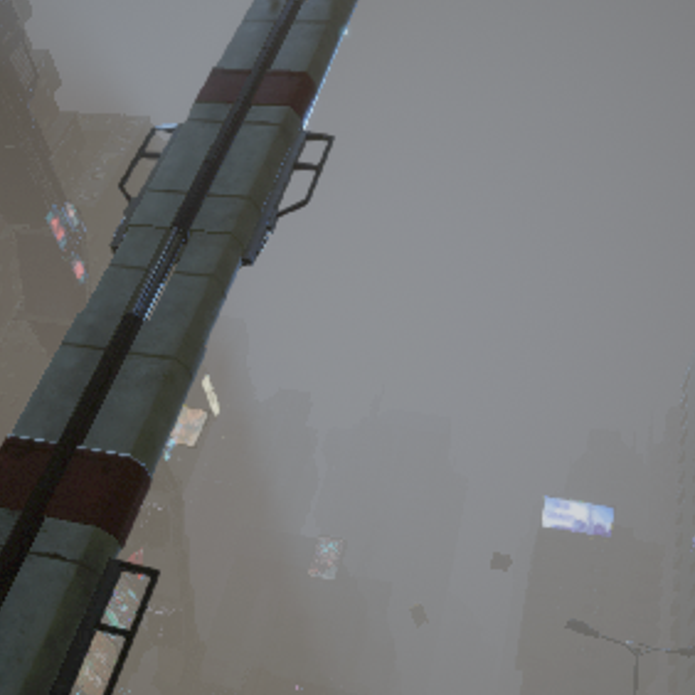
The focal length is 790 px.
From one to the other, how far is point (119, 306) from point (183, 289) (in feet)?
3.42

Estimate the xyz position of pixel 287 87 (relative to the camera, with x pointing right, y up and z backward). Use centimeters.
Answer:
(-121, 471, -1588)

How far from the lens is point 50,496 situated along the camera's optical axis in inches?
400

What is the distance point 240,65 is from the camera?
1662cm

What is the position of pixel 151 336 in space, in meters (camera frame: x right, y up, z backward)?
(-3.00, 0.07, -11.96)

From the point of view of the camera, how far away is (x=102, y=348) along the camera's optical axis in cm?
1189

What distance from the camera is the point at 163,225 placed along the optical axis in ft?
44.7

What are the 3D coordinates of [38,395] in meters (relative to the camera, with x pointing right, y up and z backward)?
(-4.56, -0.78, -11.38)

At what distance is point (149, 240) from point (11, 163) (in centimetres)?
4320

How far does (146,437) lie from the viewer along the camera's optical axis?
10.8m

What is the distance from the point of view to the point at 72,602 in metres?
9.23

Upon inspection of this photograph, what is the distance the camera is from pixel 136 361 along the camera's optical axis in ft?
38.2

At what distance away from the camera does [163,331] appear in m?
12.0

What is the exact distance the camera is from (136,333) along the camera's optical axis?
1214 centimetres
